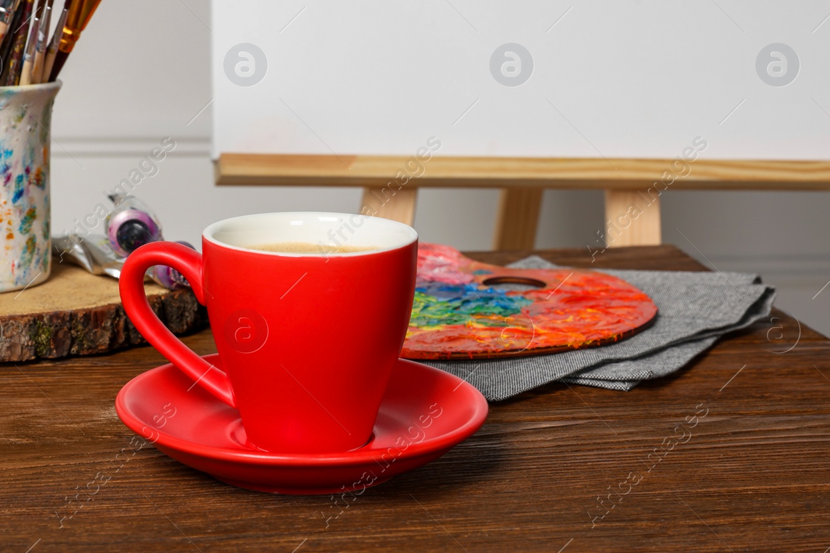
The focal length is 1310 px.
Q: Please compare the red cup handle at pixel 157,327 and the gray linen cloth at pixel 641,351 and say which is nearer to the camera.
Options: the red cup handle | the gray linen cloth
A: the red cup handle
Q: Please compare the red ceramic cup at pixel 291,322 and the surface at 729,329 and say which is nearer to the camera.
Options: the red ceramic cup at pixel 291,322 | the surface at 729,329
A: the red ceramic cup at pixel 291,322
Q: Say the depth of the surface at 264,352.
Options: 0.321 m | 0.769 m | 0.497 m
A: 0.497 m
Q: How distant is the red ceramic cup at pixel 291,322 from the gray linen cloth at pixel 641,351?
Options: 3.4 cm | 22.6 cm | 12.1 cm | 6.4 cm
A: 22.6 cm
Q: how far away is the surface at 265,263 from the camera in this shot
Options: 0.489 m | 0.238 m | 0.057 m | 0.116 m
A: 0.489 m
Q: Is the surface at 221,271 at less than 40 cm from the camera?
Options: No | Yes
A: No
